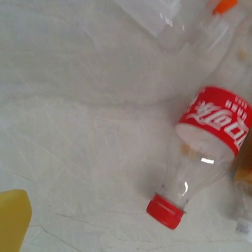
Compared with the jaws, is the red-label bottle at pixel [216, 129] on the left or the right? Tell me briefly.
Right.
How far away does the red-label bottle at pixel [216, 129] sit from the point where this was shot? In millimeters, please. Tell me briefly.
201 mm or so.
